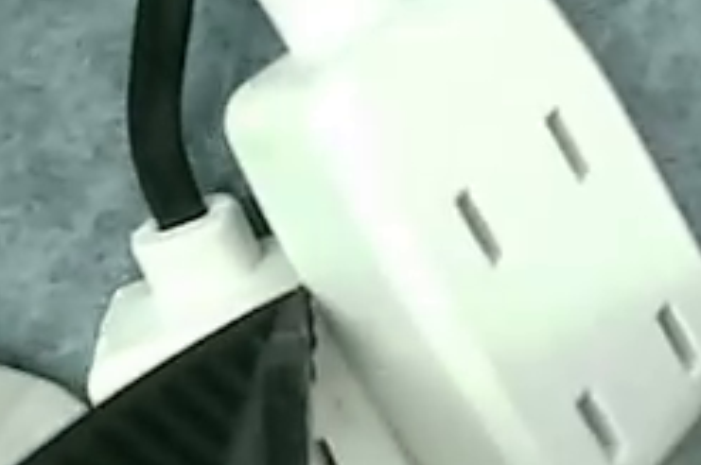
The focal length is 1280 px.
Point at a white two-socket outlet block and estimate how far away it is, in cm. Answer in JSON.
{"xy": [464, 197], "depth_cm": 10.4}
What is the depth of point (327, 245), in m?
0.11
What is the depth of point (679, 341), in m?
0.12
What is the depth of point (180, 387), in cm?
10.9
